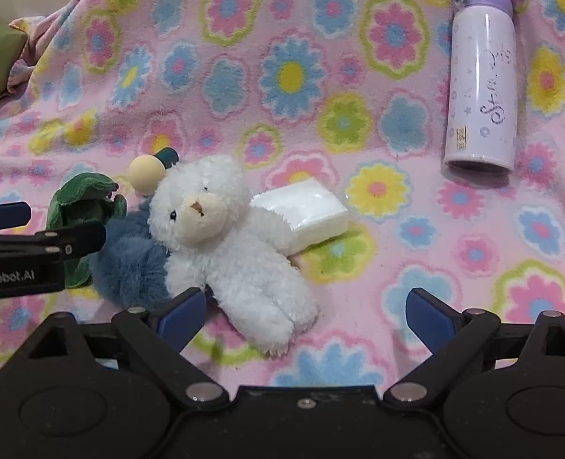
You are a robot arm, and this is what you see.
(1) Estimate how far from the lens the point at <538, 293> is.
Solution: 17.2 centimetres
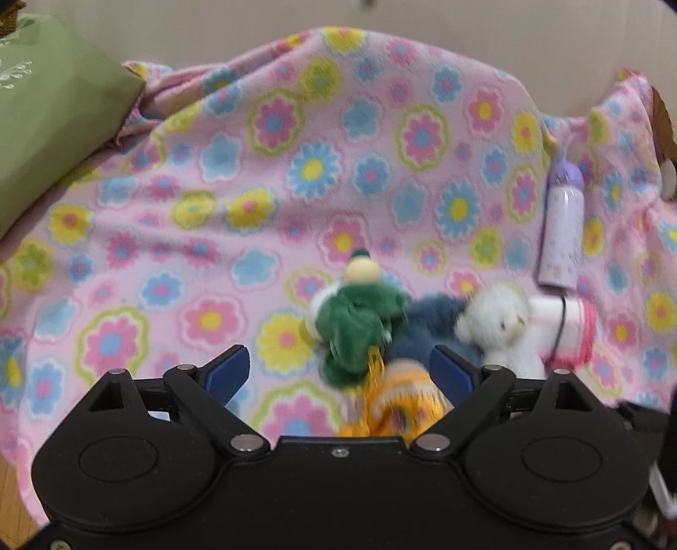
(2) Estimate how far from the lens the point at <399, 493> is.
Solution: 4.6 centimetres
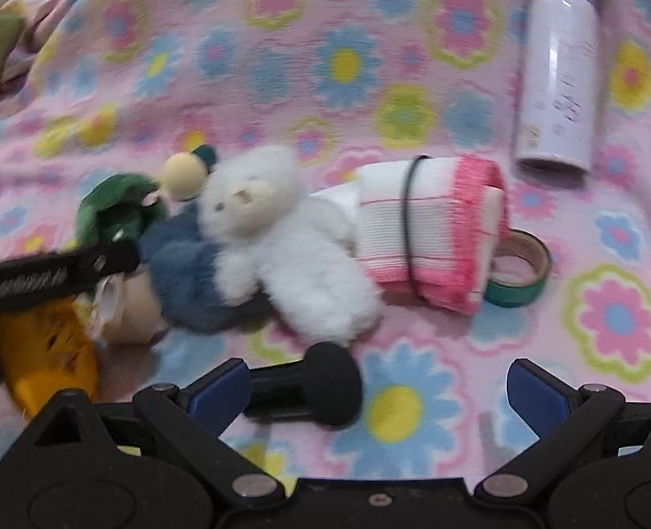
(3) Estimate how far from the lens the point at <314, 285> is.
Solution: 21.3 centimetres
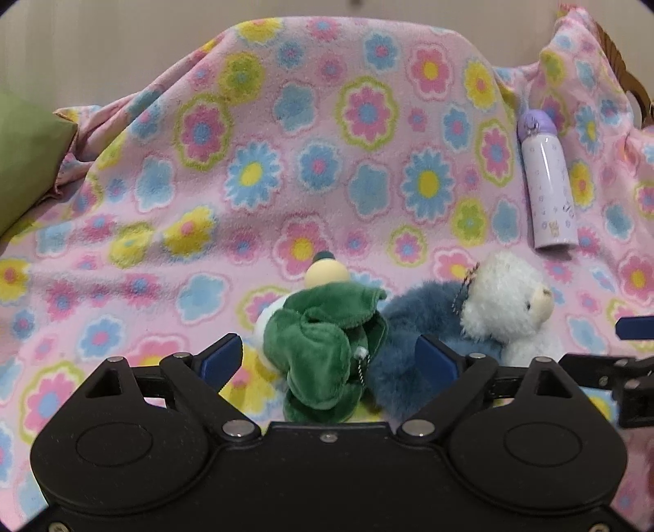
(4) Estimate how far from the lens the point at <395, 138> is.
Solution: 30.2 centimetres
